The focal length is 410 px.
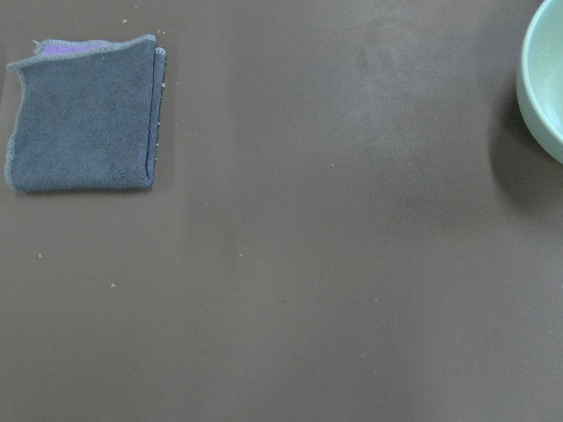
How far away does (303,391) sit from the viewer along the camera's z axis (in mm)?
274

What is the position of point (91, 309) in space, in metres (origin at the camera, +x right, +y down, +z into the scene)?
(-0.144, 0.075, 0.313)

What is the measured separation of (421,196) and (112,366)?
25.3 cm

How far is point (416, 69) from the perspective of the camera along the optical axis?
0.30m

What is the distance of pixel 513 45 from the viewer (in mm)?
289

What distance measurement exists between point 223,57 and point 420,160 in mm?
174

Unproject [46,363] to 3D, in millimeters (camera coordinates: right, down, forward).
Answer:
(-178, 116, 312)

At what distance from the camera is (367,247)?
11.15 inches

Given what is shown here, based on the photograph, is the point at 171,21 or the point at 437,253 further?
the point at 171,21

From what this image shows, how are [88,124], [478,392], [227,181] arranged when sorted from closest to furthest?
[478,392], [227,181], [88,124]

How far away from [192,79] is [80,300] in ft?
0.64

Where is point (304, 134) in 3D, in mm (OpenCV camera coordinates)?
(17, -57, 306)

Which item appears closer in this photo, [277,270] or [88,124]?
[277,270]

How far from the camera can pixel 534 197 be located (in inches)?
10.58

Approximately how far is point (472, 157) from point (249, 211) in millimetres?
160

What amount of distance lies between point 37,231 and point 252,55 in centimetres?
22.4

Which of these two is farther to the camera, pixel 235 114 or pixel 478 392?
pixel 235 114

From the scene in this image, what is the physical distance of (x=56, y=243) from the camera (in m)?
0.33

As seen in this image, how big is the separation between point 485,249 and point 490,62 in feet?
0.44

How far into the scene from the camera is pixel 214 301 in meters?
0.30

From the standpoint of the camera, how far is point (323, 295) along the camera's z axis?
28.3 cm

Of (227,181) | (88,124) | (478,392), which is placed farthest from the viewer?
(88,124)

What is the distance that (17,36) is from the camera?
0.38 metres
